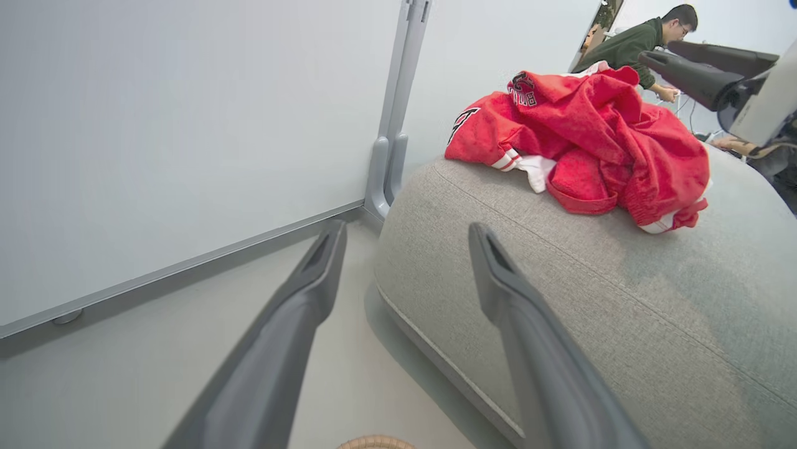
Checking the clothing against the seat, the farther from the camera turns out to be the clothing.
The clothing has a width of 6.1 inches.
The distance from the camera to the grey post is 28.4 inches.
